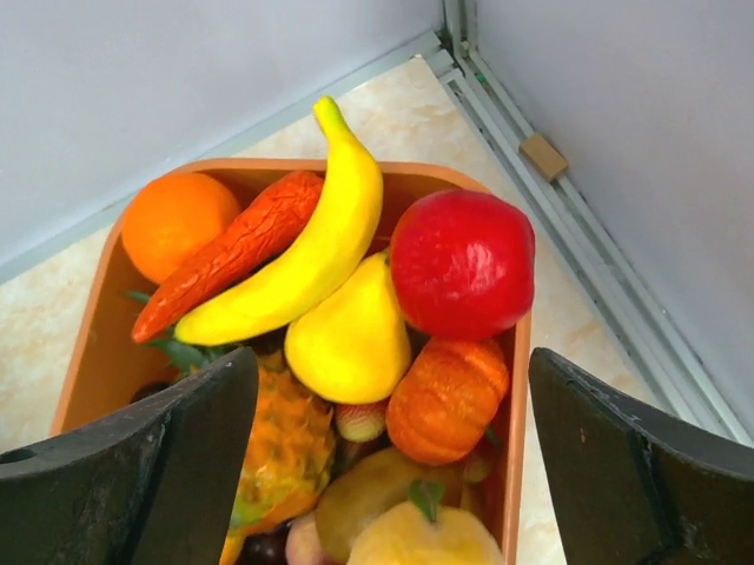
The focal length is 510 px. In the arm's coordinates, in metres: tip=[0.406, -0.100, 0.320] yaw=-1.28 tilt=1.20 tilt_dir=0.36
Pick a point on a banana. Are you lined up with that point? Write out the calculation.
Banana: at (311, 270)
Going straight down, the gripper lands at: (436, 399)
Offset right in the image ≈ -0.063 m
Offset up in the image ≈ 0.067 m
Image right, in the arm's axes = (cos(yaw), sin(yaw)) = (cos(-1.28), sin(-1.28)) = (0.287, -0.958)
Image up, in the arm's axes = (-sin(yaw), cos(yaw)) = (0.958, 0.287)
Move = offset right * image right + offset up * image up = -0.063 * (0.287, -0.958) + 0.067 * (0.958, 0.287) = (0.046, 0.080) m
New position = tip + move = (0.406, -0.100) + (0.046, 0.080) = (0.452, -0.020) m
Distance to move = sqrt(0.046^2 + 0.080^2) = 0.092 m
Lined up (within 0.02 m)? 0.092 >= 0.02, so no
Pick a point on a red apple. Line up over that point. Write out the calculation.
Red apple: at (463, 234)
Going straight down, the gripper lands at: (436, 399)
Offset right in the image ≈ 0.020 m
Offset up in the image ≈ 0.069 m
Image right, in the arm's axes = (cos(yaw), sin(yaw)) = (cos(-1.28), sin(-1.28)) = (0.287, -0.958)
Image up, in the arm's axes = (-sin(yaw), cos(yaw)) = (0.958, 0.287)
Move = offset right * image right + offset up * image up = 0.020 * (0.287, -0.958) + 0.069 * (0.958, 0.287) = (0.072, 0.001) m
New position = tip + move = (0.406, -0.100) + (0.072, 0.001) = (0.478, -0.099) m
Distance to move = sqrt(0.072^2 + 0.001^2) = 0.072 m
Lined up before moving (within 0.02 m)? 0.072 >= 0.02, so no
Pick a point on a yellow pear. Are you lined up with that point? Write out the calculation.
Yellow pear: at (349, 353)
Going straight down, the gripper lands at: (436, 399)
Offset right in the image ≈ -0.047 m
Offset up in the image ≈ 0.025 m
Image right, in the arm's axes = (cos(yaw), sin(yaw)) = (cos(-1.28), sin(-1.28)) = (0.287, -0.958)
Image up, in the arm's axes = (-sin(yaw), cos(yaw)) = (0.958, 0.287)
Move = offset right * image right + offset up * image up = -0.047 * (0.287, -0.958) + 0.025 * (0.958, 0.287) = (0.010, 0.052) m
New position = tip + move = (0.406, -0.100) + (0.010, 0.052) = (0.416, -0.048) m
Distance to move = sqrt(0.010^2 + 0.052^2) = 0.053 m
Lined up (within 0.02 m)? 0.053 >= 0.02, so no
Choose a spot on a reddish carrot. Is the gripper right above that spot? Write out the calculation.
Reddish carrot: at (262, 232)
Going straight down, the gripper lands at: (436, 399)
Offset right in the image ≈ -0.099 m
Offset up in the image ≈ 0.097 m
Image right, in the arm's axes = (cos(yaw), sin(yaw)) = (cos(-1.28), sin(-1.28)) = (0.287, -0.958)
Image up, in the arm's axes = (-sin(yaw), cos(yaw)) = (0.958, 0.287)
Move = offset right * image right + offset up * image up = -0.099 * (0.287, -0.958) + 0.097 * (0.958, 0.287) = (0.065, 0.123) m
New position = tip + move = (0.406, -0.100) + (0.065, 0.123) = (0.471, 0.023) m
Distance to move = sqrt(0.065^2 + 0.123^2) = 0.139 m
Lined up (within 0.02 m)? 0.139 >= 0.02, so no
